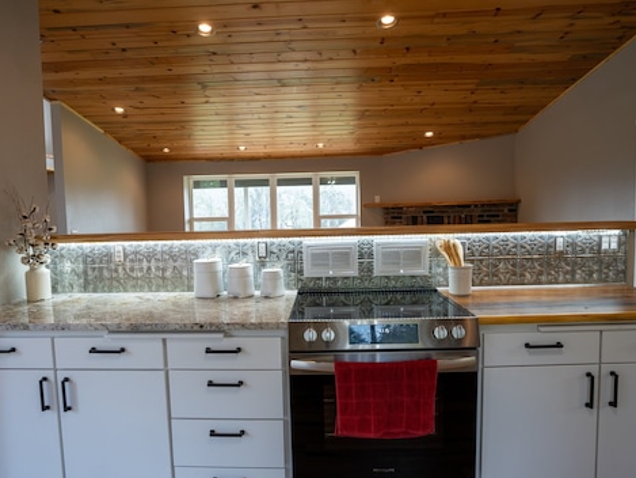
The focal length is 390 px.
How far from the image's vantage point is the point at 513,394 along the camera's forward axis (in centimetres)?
156

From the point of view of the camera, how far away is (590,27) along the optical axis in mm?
3443

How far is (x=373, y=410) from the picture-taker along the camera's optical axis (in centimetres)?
147

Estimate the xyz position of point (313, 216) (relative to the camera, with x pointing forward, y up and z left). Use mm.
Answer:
(7114, 409, 84)

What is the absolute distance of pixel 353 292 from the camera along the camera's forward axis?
2.08 meters

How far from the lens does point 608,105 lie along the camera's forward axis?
3992 mm

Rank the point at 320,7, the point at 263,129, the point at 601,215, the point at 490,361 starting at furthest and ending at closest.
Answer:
the point at 263,129, the point at 601,215, the point at 320,7, the point at 490,361

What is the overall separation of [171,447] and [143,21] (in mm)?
3011

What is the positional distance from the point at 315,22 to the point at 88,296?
2601 millimetres

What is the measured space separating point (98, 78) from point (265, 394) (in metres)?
3.79

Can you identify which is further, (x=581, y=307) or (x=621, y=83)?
(x=621, y=83)

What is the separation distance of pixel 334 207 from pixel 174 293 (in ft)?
17.1

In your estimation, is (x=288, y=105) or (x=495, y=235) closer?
(x=495, y=235)

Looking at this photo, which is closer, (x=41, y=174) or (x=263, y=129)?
(x=41, y=174)

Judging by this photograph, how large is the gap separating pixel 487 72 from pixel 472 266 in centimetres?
290

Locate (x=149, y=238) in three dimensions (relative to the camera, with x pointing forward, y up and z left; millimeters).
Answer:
(2090, 3, 925)

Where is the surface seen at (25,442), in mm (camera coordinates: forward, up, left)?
(1570, -852, 1232)

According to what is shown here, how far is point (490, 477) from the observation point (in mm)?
1593

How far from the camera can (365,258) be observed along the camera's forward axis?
6.97 feet

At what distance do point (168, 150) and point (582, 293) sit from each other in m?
5.92

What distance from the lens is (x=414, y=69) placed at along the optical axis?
3915 millimetres

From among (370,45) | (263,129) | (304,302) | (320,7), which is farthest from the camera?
(263,129)

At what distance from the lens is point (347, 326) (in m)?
1.48
